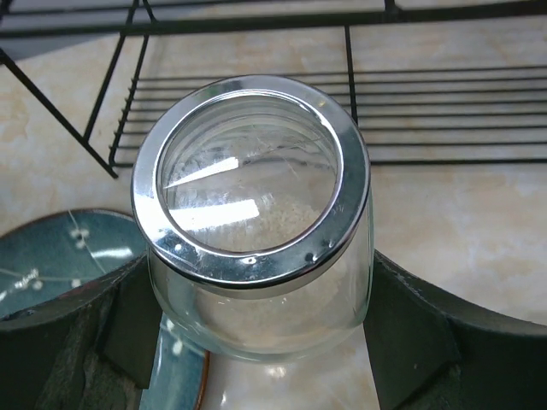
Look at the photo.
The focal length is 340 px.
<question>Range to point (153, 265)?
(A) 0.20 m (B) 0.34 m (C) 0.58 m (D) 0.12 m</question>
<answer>D</answer>
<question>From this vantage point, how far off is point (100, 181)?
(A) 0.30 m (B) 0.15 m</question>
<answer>A</answer>
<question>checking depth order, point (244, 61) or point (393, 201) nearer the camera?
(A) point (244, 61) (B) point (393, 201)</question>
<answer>B</answer>
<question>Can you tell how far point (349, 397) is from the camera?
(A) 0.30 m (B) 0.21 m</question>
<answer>B</answer>
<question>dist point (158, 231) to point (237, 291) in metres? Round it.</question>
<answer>0.03 m</answer>
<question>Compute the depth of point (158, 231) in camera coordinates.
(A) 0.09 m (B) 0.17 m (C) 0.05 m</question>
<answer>A</answer>
